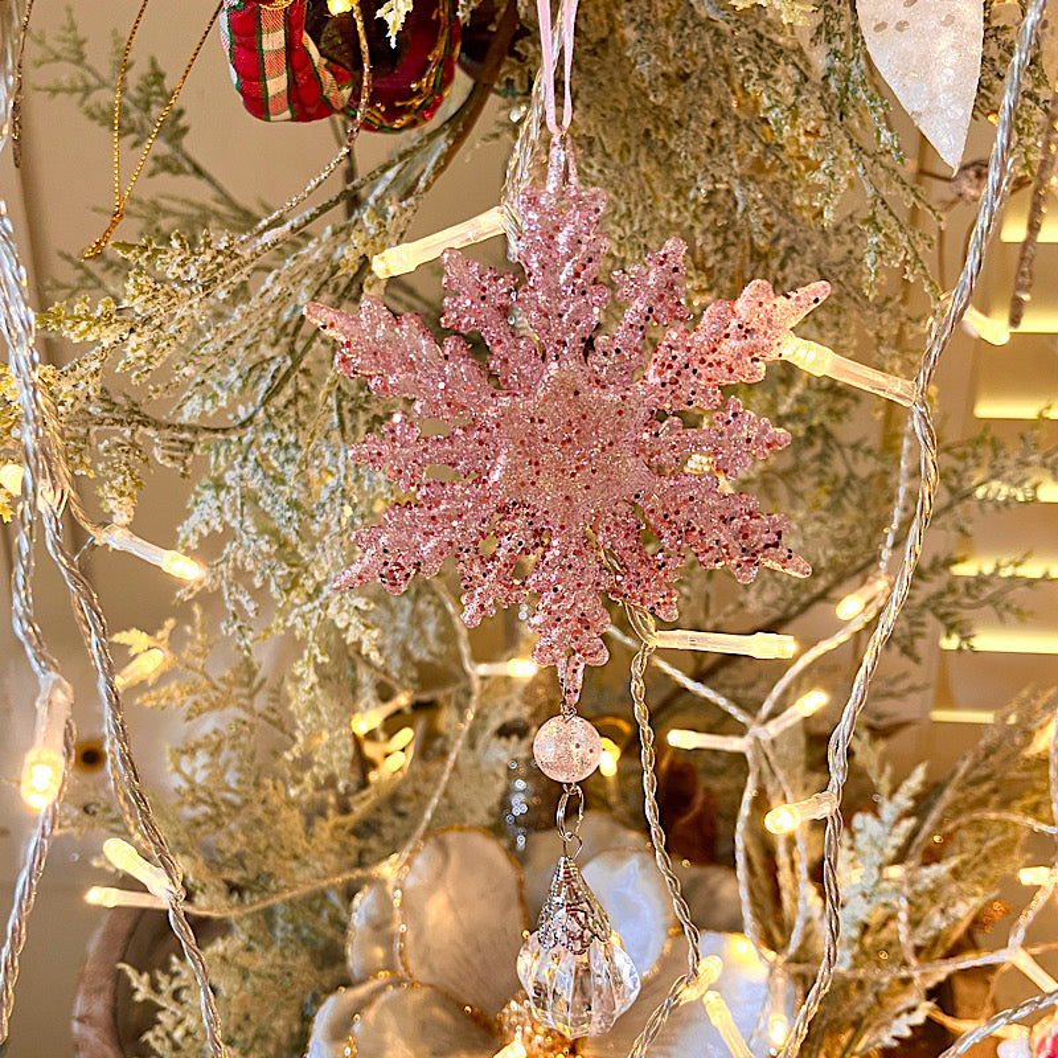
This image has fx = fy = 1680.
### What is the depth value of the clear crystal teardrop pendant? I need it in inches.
12.8

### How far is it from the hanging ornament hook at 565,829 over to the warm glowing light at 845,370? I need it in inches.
4.1

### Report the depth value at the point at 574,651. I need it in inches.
11.9

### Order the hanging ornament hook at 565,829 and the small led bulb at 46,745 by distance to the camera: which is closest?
small led bulb

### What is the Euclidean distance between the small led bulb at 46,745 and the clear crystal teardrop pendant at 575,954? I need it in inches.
4.4

